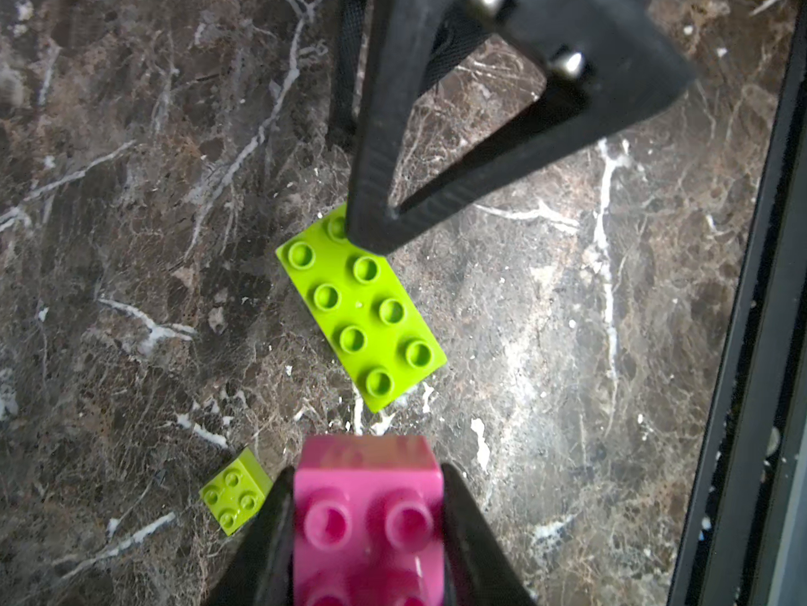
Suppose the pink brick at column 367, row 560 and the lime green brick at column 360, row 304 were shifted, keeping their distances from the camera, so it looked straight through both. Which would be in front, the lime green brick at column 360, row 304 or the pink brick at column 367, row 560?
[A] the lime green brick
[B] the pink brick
B
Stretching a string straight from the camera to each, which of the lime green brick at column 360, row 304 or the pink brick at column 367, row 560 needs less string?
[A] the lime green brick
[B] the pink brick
B
